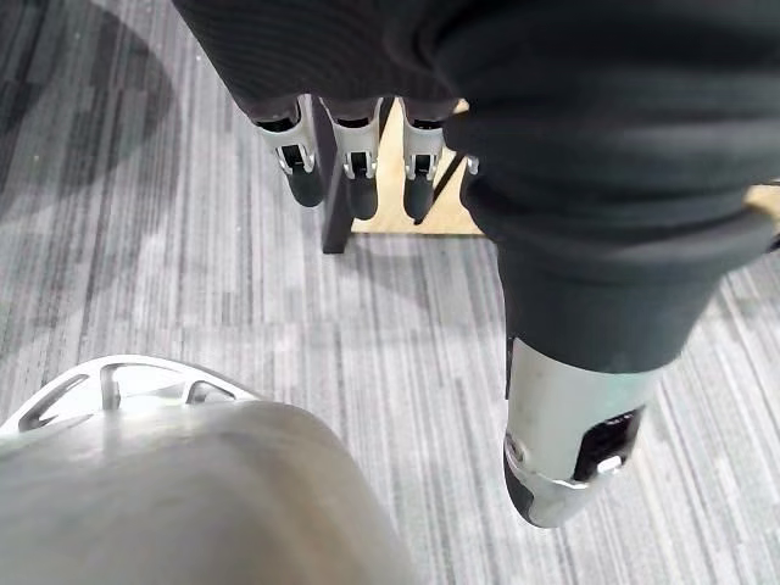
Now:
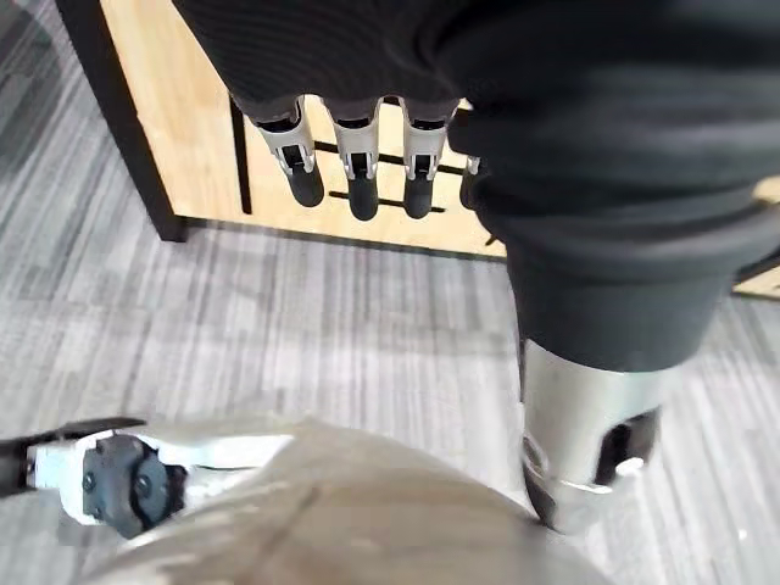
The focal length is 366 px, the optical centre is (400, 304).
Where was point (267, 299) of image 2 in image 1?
[424, 298]
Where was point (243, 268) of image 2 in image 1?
[396, 272]
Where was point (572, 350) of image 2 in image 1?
on the gripper
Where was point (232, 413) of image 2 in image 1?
[427, 406]
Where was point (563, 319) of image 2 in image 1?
on the gripper
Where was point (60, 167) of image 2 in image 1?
[210, 190]
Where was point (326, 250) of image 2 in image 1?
[460, 246]
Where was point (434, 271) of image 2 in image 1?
hidden
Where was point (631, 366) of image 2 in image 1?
on the gripper
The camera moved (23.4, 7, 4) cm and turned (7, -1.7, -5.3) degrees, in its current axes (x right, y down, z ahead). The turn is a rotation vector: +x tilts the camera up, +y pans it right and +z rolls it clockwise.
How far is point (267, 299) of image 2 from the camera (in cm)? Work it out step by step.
Match in image 1: (424, 298)
Lens distortion: small
Without the rotation = (424, 298) rotated by (-7, 1.7, 5.3) degrees = (433, 346)
Disparity in x = 433 − 267 = 166 px
Pixels from centre = 433 − 400 = 33 px
Depth = (focal length × move right − pixels from centre × move ahead) / disparity = (366 × 23.4 − 33 × 4) / 166 = (8564.4 − 132) / 166 = 8432.4 / 166 = 50.8 cm
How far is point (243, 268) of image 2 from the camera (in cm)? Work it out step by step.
Match in image 1: (396, 272)
Lens distortion: small
Without the rotation = (396, 272) rotated by (-7, 1.7, 5.3) degrees = (408, 317)
Disparity in x = 408 − 243 = 165 px
Pixels from centre = 408 − 400 = 8 px
Depth = (focal length × move right − pixels from centre × move ahead) / disparity = (366 × 23.4 − 8 × 4) / 165 = (8564.4 − 32) / 165 = 8532.4 / 165 = 51.7 cm
